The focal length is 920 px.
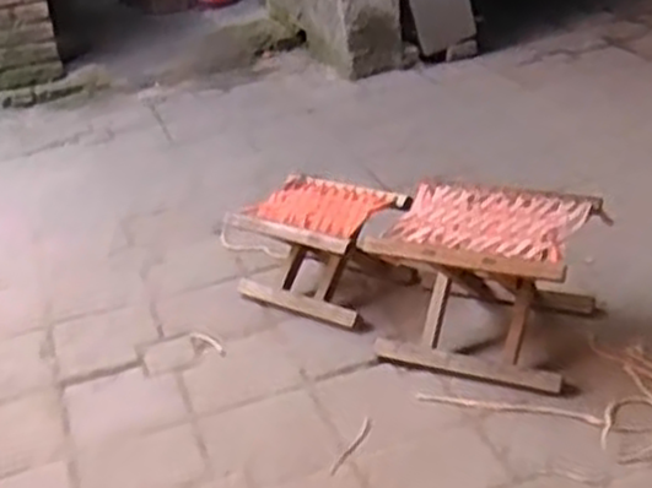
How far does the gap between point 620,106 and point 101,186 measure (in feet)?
5.133

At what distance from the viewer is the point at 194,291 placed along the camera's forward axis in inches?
74.98

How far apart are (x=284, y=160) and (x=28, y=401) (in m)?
1.040

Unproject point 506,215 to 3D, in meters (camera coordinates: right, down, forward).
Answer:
(0.308, -0.049, 1.588)

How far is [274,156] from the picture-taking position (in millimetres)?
2474

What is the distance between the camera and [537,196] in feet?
5.338

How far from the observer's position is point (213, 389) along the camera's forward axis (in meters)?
1.612

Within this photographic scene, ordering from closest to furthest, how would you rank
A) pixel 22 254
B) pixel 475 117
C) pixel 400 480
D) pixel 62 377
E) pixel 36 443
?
pixel 400 480 < pixel 36 443 < pixel 62 377 < pixel 22 254 < pixel 475 117

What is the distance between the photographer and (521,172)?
240.4 cm

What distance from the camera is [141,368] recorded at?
168.0 centimetres

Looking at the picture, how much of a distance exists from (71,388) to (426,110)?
1.518m

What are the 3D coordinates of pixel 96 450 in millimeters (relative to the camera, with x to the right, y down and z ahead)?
(-377, 340, 1500)

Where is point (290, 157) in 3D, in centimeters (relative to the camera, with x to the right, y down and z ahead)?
(-9.5, -23.1, 246.2)

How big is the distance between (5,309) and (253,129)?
98.4cm

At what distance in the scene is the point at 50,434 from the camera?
154.8 cm

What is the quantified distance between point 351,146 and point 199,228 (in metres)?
0.538

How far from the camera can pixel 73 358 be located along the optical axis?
174.1 cm

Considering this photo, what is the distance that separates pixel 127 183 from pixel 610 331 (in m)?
1.359

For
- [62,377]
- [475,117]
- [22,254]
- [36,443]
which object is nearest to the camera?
[36,443]

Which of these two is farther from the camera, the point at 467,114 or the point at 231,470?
the point at 467,114

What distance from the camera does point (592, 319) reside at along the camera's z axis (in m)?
1.673

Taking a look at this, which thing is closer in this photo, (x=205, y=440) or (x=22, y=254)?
(x=205, y=440)
